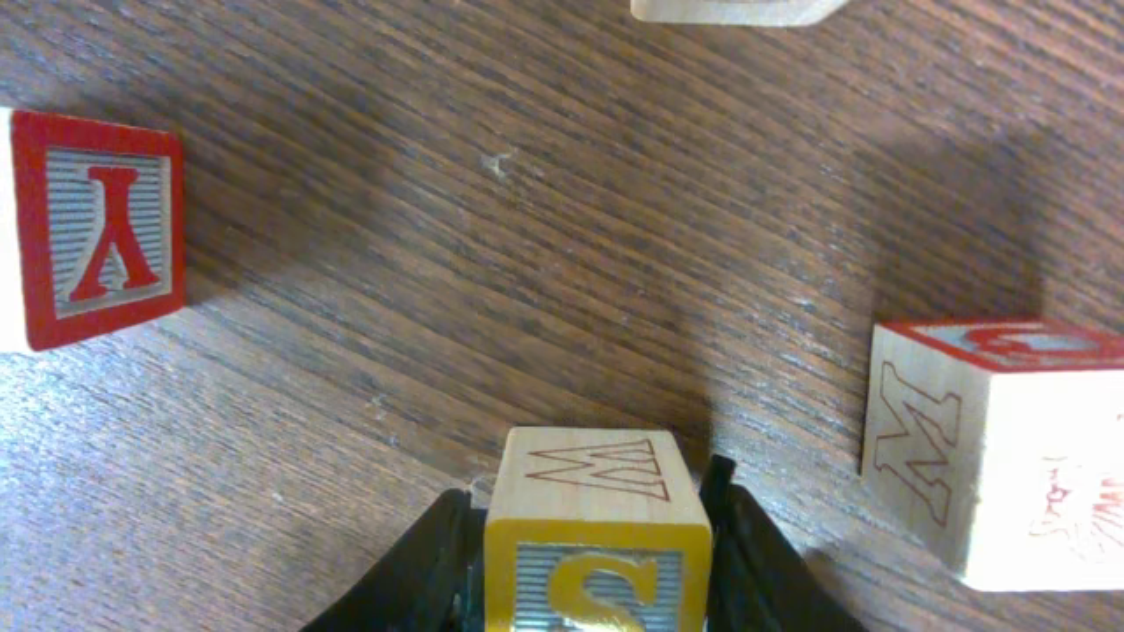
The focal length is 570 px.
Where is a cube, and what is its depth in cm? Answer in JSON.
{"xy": [92, 174], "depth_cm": 7.7}
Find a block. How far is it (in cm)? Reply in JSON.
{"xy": [993, 445], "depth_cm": 7.1}
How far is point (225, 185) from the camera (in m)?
0.10
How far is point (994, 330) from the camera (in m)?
0.09
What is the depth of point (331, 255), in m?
0.10
